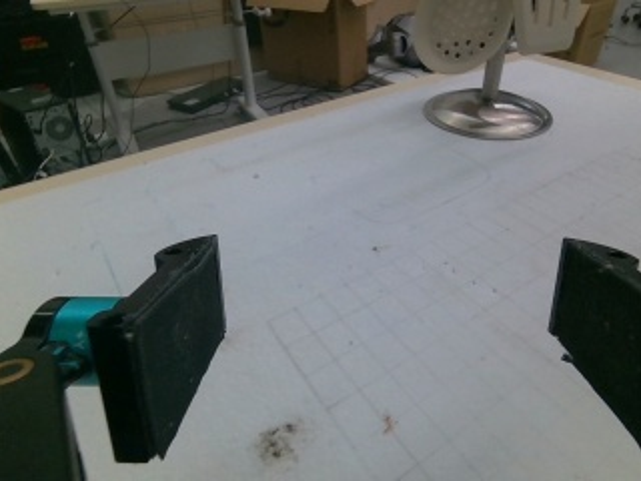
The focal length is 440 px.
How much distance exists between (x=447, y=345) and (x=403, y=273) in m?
0.065

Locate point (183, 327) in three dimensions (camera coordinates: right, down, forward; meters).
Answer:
(-0.025, 0.016, 0.081)

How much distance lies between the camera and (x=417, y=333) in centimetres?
25.8

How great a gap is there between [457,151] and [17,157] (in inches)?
61.16

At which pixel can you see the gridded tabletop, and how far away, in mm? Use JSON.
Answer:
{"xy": [341, 231], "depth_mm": 342}

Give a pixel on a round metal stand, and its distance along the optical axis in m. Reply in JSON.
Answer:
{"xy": [487, 111], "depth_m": 0.496}

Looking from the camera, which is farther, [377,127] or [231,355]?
[377,127]

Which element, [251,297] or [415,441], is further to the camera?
[251,297]

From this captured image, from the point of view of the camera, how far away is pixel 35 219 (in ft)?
1.251

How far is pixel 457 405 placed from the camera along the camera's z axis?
0.220 metres

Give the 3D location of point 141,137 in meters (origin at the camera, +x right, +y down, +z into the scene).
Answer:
(-0.807, -0.467, 2.006)

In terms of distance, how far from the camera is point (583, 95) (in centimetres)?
54.4

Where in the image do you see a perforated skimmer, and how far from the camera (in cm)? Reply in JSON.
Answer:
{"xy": [465, 33], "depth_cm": 41.4}

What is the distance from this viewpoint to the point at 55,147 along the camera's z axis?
1.491m

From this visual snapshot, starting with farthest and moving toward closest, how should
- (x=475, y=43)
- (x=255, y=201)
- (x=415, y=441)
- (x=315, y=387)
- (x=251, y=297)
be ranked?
1. (x=475, y=43)
2. (x=255, y=201)
3. (x=251, y=297)
4. (x=315, y=387)
5. (x=415, y=441)

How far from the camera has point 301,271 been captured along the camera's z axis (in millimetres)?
309

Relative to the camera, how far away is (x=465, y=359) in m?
0.242

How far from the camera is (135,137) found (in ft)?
6.578

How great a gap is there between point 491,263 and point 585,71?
49.3 cm

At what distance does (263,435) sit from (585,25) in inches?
113.81
